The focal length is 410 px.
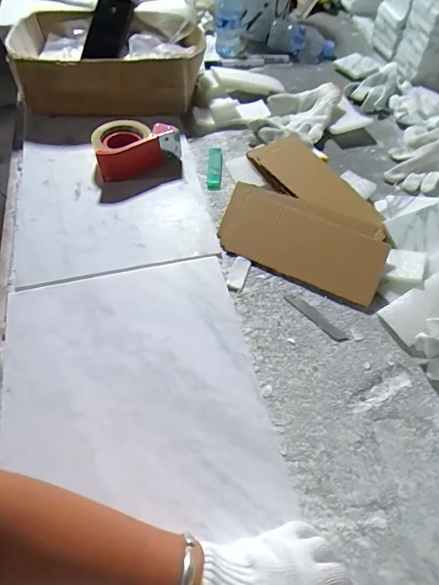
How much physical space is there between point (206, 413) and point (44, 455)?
0.185m

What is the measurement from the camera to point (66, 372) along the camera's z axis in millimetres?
512

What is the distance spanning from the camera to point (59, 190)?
708 mm

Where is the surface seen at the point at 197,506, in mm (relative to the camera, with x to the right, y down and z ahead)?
(-23, 224, 427)

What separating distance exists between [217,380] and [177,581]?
22.1cm

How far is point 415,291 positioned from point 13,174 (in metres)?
0.714

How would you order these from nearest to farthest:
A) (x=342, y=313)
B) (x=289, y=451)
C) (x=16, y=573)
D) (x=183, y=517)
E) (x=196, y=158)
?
(x=16, y=573) < (x=183, y=517) < (x=289, y=451) < (x=342, y=313) < (x=196, y=158)

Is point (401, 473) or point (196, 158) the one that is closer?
point (401, 473)

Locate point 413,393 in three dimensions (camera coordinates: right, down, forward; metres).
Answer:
(0.244, 0.128, 0.514)

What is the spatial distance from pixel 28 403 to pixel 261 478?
0.289m

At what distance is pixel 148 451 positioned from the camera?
457mm

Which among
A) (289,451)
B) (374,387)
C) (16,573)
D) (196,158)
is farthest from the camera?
(196,158)

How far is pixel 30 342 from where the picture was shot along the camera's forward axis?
1.766 ft

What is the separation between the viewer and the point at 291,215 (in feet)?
2.078

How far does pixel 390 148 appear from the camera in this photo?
0.784 meters

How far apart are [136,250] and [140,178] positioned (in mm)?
163

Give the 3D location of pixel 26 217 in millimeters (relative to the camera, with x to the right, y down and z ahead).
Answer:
(-317, -123, 669)

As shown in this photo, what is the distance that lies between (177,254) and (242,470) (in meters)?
0.319

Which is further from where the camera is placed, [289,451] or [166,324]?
[166,324]

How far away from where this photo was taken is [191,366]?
1.703ft

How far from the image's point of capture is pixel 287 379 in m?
0.522

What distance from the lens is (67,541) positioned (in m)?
0.296
